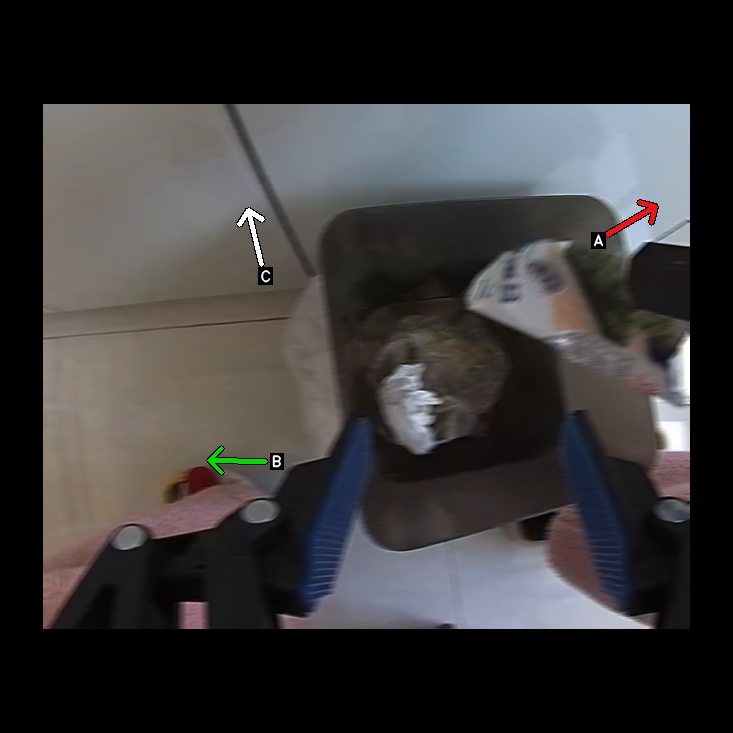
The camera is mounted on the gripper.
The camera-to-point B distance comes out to 58.2 cm.
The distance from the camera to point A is 31.1 cm.
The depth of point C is 29.6 cm.
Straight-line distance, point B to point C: 38.8 cm.
